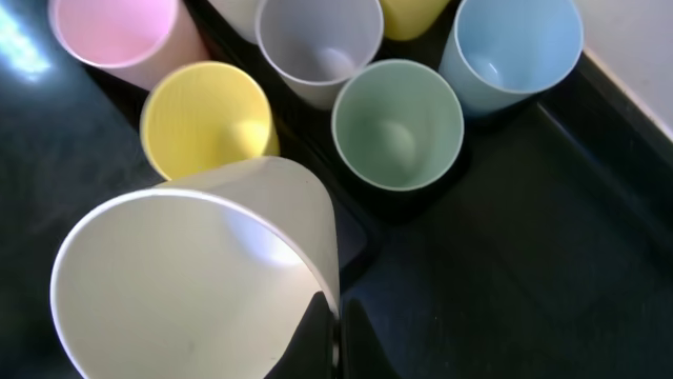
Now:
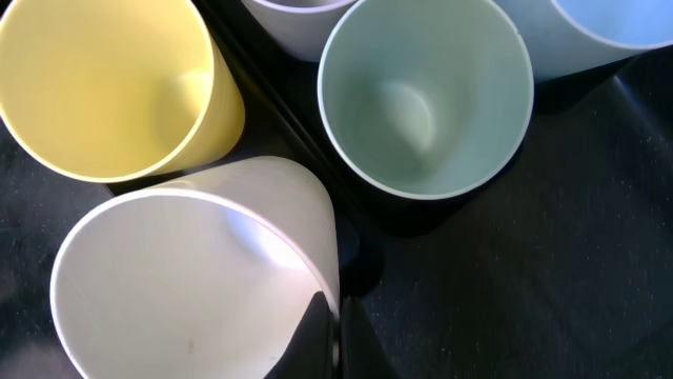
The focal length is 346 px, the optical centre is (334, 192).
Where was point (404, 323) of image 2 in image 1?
[403, 298]
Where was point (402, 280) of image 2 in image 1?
[399, 264]
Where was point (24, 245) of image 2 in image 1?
hidden
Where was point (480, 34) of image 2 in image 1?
[432, 88]
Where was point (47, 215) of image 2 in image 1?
hidden
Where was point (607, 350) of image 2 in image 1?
[563, 314]
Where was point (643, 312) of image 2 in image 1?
[588, 283]
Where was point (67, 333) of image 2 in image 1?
on the gripper
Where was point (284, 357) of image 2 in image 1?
on the gripper
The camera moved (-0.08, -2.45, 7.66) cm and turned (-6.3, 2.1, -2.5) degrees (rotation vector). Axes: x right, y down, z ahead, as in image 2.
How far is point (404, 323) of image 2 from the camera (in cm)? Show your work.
Same point in image 1: (403, 298)
Lens distortion: small
Corrected for the turn = (403, 298) rotated by (6.3, -2.1, 2.5) degrees = (385, 260)
Parallax in y = 260 - 323 = -63 px
Pixels from centre = 260 - 192 = 68 px
Depth = (focal length * move down - pixels from centre * move ahead) / parallax = (346 * (-2.45) - 68 * 7.66) / (-63) = (-847.7 - 520.88) / (-63) = -1368.58 / (-63) = 21.7 cm
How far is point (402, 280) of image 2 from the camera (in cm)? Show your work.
Same point in image 1: (399, 264)
Lens distortion: small
Corrected for the turn = (399, 264) rotated by (6.3, -2.1, 2.5) degrees = (383, 227)
Parallax in y = 227 - 280 = -53 px
Pixels from centre = 227 - 192 = 35 px
Depth = (focal length * move down - pixels from centre * move ahead) / parallax = (346 * (-2.45) - 35 * 7.66) / (-53) = (-847.7 - 268.1) / (-53) = -1115.8 / (-53) = 21.1 cm
